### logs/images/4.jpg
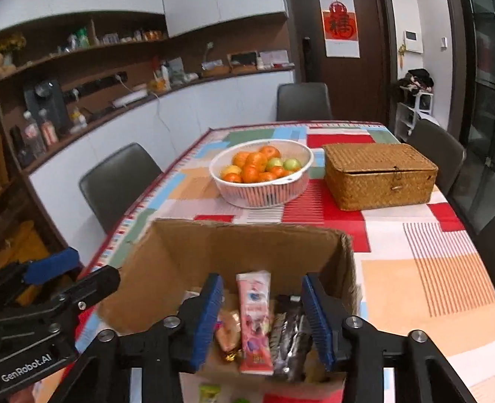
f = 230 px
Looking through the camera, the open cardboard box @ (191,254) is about 296 millimetres away.
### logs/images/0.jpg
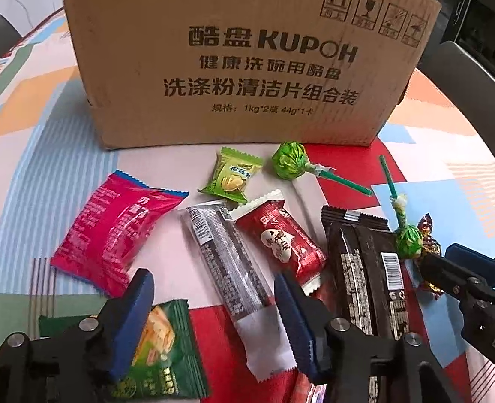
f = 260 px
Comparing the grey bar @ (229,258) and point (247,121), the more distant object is point (247,121).
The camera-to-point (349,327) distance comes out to 77 millimetres.
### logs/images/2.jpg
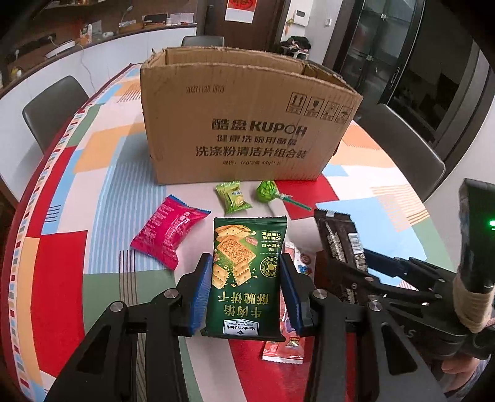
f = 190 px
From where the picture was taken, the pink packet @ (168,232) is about 163 millimetres away.
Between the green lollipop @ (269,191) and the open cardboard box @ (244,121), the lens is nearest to the open cardboard box.
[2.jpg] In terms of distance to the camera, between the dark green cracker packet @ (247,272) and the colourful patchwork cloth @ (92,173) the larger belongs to the colourful patchwork cloth.
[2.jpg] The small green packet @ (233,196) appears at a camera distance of 217 millimetres.
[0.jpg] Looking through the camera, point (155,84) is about 140 millimetres away.
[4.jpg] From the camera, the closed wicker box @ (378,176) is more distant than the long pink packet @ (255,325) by 165 millimetres.
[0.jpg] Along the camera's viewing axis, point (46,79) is 239 millimetres out.
